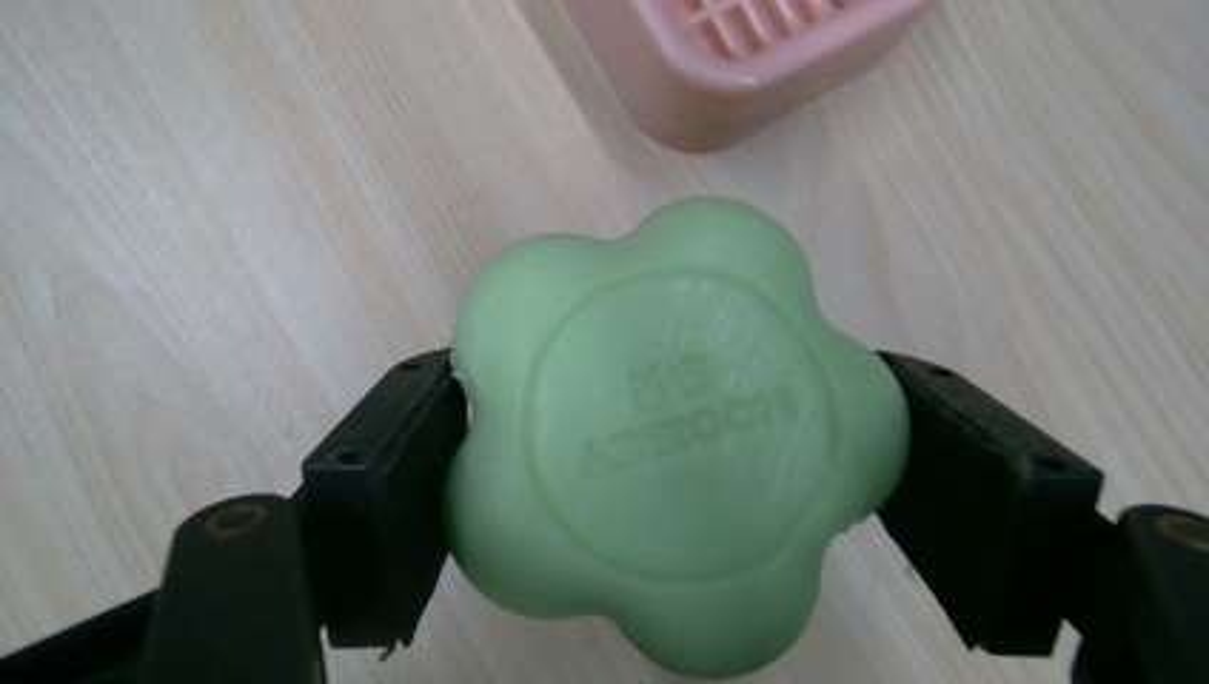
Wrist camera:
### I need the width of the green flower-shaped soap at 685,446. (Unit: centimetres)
5.7 cm.

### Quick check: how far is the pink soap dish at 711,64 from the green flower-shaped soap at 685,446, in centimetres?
9.7 cm.

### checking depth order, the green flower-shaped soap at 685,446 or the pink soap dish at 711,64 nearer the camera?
The green flower-shaped soap.

